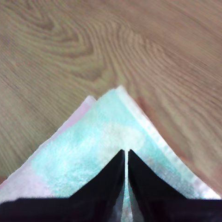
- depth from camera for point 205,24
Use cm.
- Around 17 centimeters
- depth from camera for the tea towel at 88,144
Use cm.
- Around 17 centimeters
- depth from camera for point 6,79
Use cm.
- Around 22 centimeters
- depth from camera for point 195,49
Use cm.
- Around 17 centimeters
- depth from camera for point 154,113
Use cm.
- Around 16 centimeters
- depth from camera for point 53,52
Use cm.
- Around 22 centimeters
